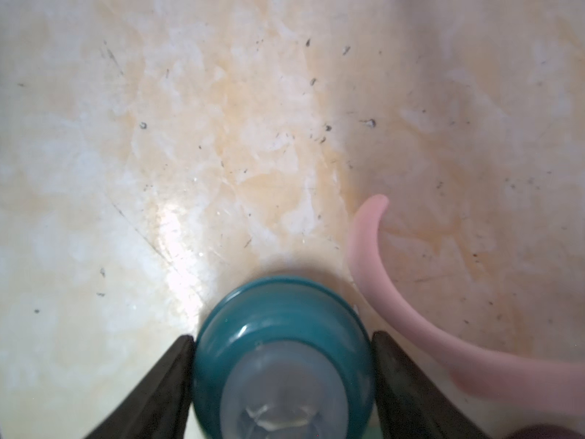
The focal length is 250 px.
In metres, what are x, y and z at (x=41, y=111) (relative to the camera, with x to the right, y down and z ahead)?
(-0.106, -0.042, 0.097)

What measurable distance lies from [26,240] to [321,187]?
0.126m

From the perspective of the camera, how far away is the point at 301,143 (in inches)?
4.14

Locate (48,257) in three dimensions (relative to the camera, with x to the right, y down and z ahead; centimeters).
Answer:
(-10.3, 1.5, 9.8)

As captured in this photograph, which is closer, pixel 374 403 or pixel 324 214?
pixel 374 403

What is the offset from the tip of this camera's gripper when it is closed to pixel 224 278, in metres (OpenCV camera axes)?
(-0.025, -0.026, 0.008)

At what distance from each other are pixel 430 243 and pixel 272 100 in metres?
0.089

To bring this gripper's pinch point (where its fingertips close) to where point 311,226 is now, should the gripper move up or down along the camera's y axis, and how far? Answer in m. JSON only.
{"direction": "up", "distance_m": 0.046}

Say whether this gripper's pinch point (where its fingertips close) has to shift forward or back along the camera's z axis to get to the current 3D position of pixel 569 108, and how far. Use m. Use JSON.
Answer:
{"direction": "forward", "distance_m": 0.018}

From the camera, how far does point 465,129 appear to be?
11.1cm

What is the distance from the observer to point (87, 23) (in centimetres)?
9.8

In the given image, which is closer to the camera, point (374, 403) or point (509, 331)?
point (374, 403)

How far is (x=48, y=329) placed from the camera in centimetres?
9.9

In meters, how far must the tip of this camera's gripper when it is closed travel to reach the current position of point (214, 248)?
0.048

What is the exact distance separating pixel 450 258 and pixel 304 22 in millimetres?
114

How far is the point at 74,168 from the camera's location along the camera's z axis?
0.098m

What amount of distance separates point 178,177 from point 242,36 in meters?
0.062

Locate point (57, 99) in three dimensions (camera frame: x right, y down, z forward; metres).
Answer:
(-0.099, -0.047, 0.097)

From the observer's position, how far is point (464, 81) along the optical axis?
0.110 m

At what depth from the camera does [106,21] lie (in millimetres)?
98

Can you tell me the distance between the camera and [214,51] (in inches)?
4.01

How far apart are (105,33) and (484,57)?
0.163 metres

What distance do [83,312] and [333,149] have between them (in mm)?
125

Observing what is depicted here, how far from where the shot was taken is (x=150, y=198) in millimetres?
101
